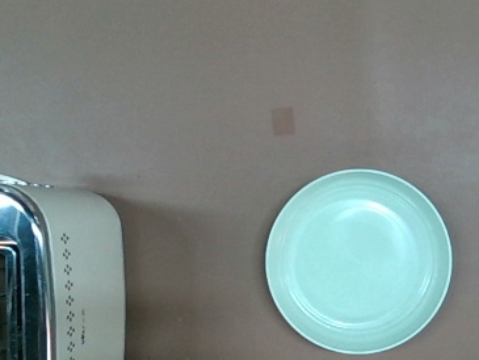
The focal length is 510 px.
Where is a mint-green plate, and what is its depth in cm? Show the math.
Pixel: (358, 245)
Edge pixels: (265, 262), (452, 262)
Span in the image = 452 - 265 = 187 px
Physical span ≈ 20.0 cm
Distance from the camera = focal length · physical span / span in the image = 510 · 20.0 / 187 = 54.5 cm
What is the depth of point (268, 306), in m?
0.571
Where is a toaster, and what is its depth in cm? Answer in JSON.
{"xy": [22, 255], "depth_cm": 39.0}
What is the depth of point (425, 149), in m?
0.558
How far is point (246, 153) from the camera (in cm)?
56.2
